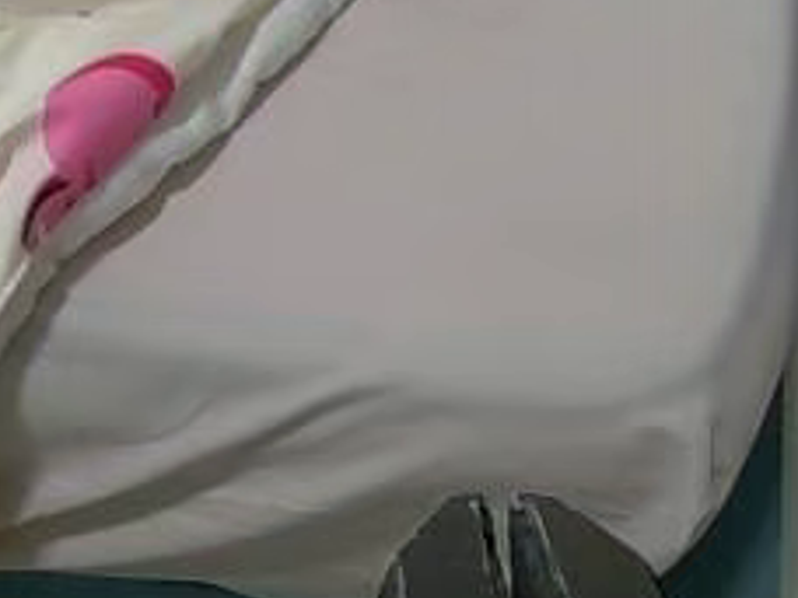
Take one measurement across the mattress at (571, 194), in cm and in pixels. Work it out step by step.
Physical size ≈ 18.9 cm
Edges: (341, 22), (783, 353)
Apparent size = √((783 − 341)² + (353 − 22)²) = 552 px
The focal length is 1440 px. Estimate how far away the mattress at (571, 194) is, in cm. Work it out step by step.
Distance = focal length × physical size ÷ apparent size = 1440 × 18.9 ÷ 552 = 49.3 cm
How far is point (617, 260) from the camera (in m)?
0.453
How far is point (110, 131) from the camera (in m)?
0.432
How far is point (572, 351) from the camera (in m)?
0.437
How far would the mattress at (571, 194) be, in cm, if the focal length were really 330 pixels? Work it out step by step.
Distance = focal length × physical size ÷ apparent size = 330 × 18.9 ÷ 552 = 11.3 cm
